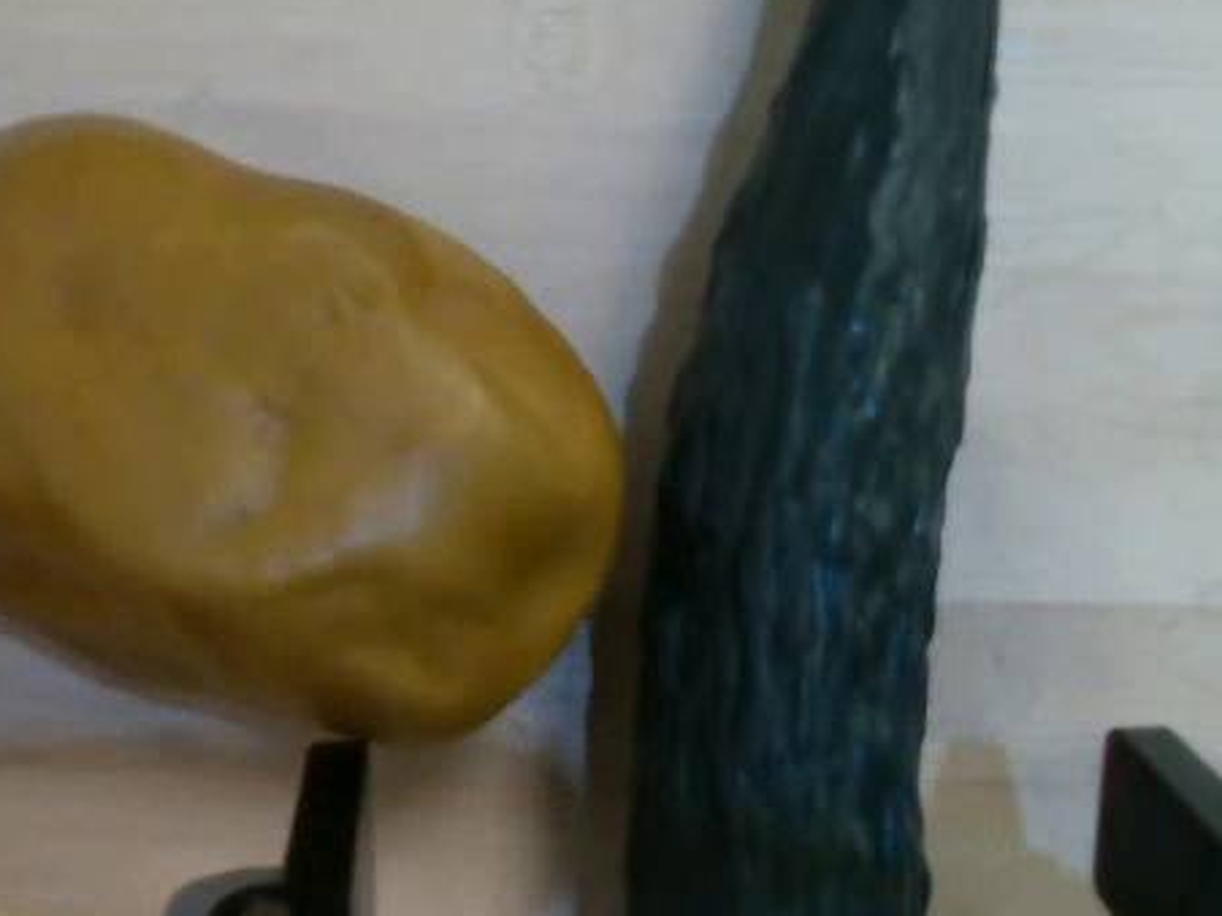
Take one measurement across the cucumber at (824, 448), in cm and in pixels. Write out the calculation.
Actual size ≈ 3.4 cm
Opposite edges: (672, 438), (953, 458)
Apparent size = √((953 − 672)² + (458 − 438)²) = 282 px
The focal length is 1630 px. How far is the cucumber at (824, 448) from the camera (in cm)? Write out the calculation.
Depth = focal length × actual size ÷ apparent size = 1630 × 3.4 ÷ 282 = 19.7 cm
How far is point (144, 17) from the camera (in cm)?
24.0
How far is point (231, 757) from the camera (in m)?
0.217
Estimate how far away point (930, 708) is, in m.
0.222
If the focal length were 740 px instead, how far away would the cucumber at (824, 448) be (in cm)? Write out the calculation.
Depth = focal length × actual size ÷ apparent size = 740 × 3.4 ÷ 282 = 8.9 cm
